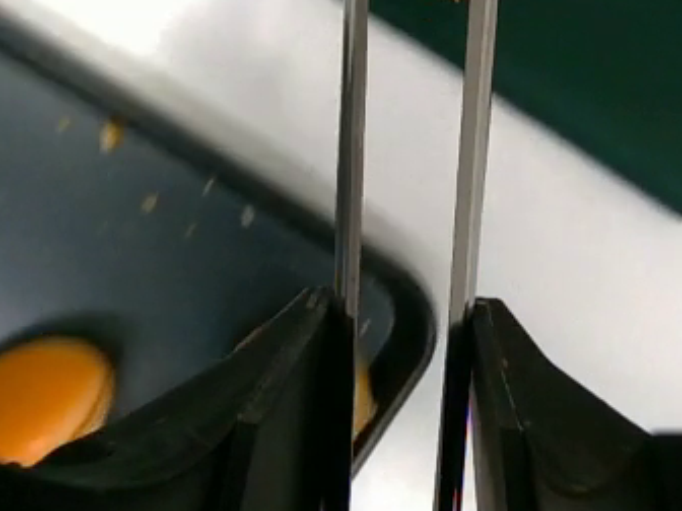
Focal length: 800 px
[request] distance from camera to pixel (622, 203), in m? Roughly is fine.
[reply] It's 0.38 m away.
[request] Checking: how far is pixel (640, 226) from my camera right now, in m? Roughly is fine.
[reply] It's about 0.39 m away.
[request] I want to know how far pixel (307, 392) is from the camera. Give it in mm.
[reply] Pixel (307, 392) sits about 111 mm away.
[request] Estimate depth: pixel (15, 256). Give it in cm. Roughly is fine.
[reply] It's about 34 cm away.
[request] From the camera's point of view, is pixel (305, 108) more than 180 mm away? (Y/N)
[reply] Y
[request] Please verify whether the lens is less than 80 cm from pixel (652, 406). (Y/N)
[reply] Y
